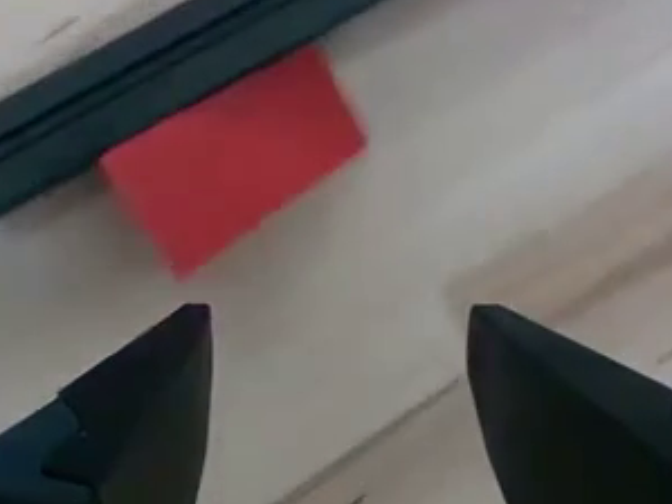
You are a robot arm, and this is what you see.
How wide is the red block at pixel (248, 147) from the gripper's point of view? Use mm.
~28 millimeters
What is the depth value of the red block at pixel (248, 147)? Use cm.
~16.3 centimeters
